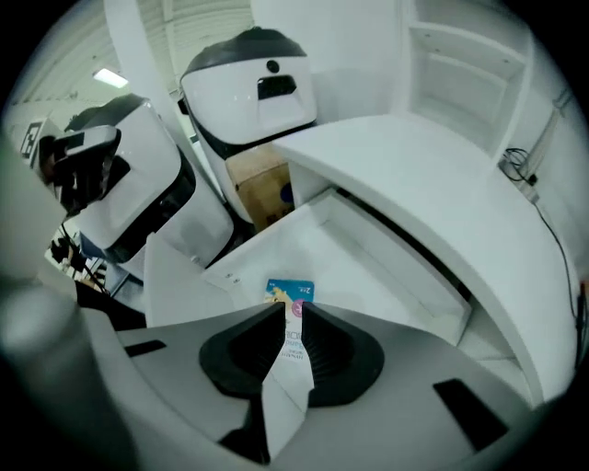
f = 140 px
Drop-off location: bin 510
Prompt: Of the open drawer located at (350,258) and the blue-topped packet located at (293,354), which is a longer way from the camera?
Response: The open drawer

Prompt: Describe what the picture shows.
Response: A gripper holds a colourful printed packet over an open white drawer under a curved tabletop, with a cardboard box and large white-and-black machines behind.

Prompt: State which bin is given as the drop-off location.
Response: The drop-off location is bin 510.

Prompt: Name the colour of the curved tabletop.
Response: White

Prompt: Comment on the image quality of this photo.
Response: The photo has strong fisheye distortion with dark corners, and it looks somewhat soft.

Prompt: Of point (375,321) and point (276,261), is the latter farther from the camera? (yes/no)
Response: Yes

